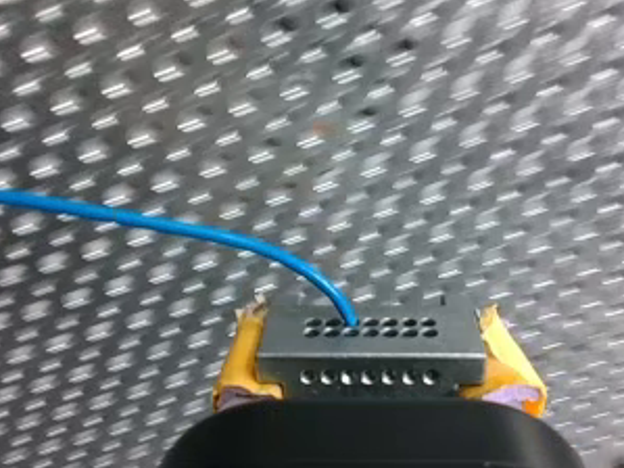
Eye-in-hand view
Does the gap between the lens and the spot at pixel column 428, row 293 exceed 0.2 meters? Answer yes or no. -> Yes.
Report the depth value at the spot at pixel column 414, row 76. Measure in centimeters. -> Around 23.1 centimeters.
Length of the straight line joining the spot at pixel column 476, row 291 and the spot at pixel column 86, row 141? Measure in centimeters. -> Around 17.6 centimeters.
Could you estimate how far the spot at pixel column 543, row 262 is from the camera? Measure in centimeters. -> Around 27.6 centimeters.
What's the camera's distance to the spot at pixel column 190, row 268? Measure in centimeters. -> Around 27.8 centimeters.
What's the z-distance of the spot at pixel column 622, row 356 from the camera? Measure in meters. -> Around 0.307 meters.
